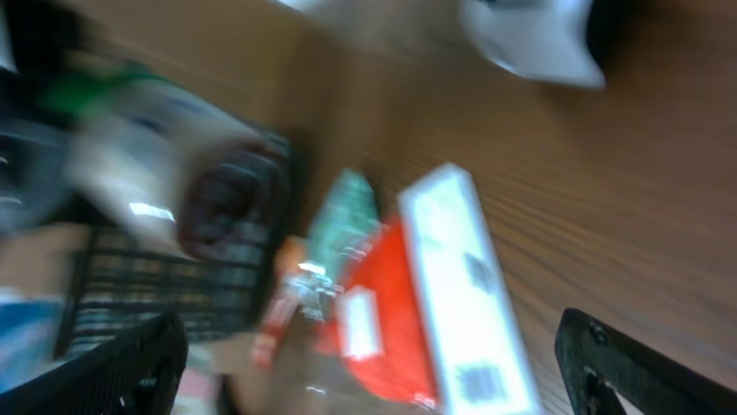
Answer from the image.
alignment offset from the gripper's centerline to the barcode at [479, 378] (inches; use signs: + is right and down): 3.1, 5.8
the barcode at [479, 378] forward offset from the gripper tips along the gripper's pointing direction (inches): 4.5
